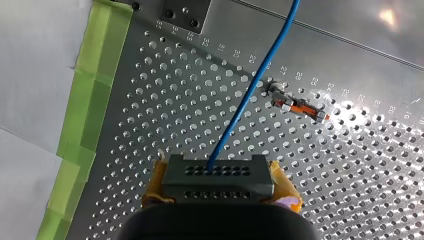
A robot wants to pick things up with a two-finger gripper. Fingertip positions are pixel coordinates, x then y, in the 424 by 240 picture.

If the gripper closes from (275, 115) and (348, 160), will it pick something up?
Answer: No

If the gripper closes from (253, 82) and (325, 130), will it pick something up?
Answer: Yes

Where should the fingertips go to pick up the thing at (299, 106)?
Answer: [[284, 121], [300, 84]]

